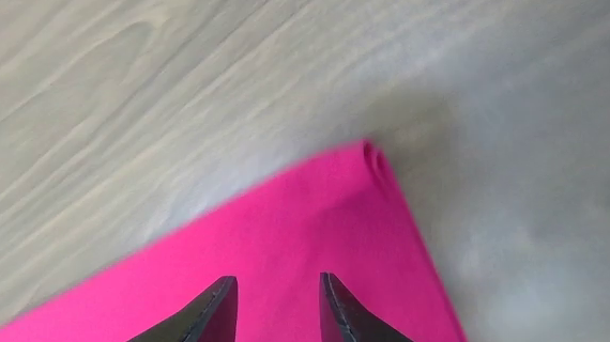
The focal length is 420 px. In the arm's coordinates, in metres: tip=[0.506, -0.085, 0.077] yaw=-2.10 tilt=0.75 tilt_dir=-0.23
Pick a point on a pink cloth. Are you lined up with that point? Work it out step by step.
Pink cloth: at (334, 215)
Spot straight below the gripper: (307, 256)
Error right in the picture ≈ 0.012 m
Error up in the picture ≈ 0.019 m
Picture right, in the arm's axes = (cos(yaw), sin(yaw)) = (cos(-2.10), sin(-2.10)) = (-0.505, -0.863)
Picture up, in the arm's axes = (-sin(yaw), cos(yaw)) = (0.863, -0.505)
Move = error right · picture right + error up · picture up = 0.012 · (-0.505, -0.863) + 0.019 · (0.863, -0.505) = (0.010, -0.020) m
Goal = tip + move = (0.506, -0.085) + (0.010, -0.020) = (0.516, -0.105) m
Length of the move = √(0.010² + (-0.020)²) = 0.022 m
Lined up (within 0.02 m)? 0.022 ≥ 0.02, so no
